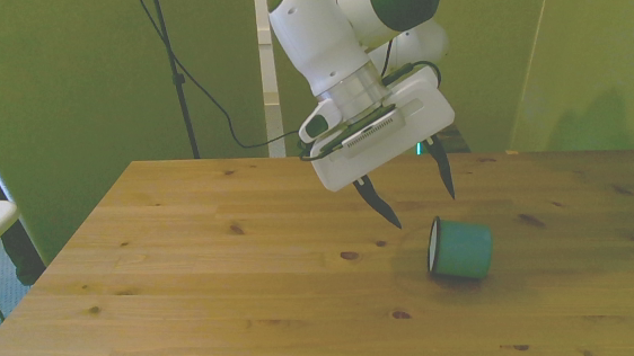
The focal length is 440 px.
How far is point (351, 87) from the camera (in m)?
0.543
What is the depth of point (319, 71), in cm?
54.6
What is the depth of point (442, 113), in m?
0.569
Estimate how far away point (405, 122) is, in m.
0.577
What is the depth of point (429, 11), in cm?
54.0
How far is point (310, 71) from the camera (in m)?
0.552
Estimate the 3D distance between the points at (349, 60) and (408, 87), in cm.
8.4
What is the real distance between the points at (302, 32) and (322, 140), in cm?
13.8
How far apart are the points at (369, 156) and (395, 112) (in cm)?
6.7
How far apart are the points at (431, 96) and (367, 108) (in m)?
0.083
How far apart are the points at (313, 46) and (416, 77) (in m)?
0.136
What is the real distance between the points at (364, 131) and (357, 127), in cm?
1.7
